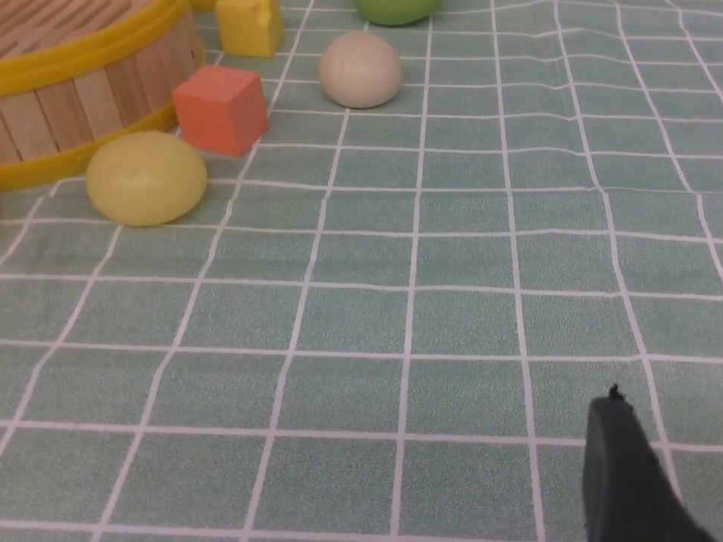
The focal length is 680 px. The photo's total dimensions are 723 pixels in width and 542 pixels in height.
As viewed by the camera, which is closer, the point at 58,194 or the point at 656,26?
the point at 58,194

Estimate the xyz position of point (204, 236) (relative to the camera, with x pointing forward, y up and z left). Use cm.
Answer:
(35.0, 1.7, 7.8)

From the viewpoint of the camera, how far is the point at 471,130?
0.396 metres

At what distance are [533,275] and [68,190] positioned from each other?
0.256m

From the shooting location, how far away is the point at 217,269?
32.9 centimetres

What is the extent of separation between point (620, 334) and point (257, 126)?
242 millimetres

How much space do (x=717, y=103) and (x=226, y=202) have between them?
0.294 m

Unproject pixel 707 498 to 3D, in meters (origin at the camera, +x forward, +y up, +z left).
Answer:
(0.210, -0.073, -0.111)

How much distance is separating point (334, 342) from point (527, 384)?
3.20 inches

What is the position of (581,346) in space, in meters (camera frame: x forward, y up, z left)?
(0.266, -0.030, -0.088)

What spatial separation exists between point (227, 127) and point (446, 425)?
21.8 cm

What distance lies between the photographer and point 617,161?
14.23 inches

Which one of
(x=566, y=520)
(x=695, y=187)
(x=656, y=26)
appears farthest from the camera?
(x=656, y=26)

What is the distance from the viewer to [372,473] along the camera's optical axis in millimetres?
238

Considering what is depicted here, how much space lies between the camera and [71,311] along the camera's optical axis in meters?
0.321

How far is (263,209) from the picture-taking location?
361 mm

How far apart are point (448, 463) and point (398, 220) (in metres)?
0.139

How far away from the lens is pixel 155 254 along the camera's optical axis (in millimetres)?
344

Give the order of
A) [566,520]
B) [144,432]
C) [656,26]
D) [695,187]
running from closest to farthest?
[566,520] → [144,432] → [695,187] → [656,26]

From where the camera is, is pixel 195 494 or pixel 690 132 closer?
pixel 195 494

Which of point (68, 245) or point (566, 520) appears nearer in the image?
point (566, 520)

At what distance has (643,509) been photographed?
0.080 metres

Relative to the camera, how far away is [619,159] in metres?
0.364
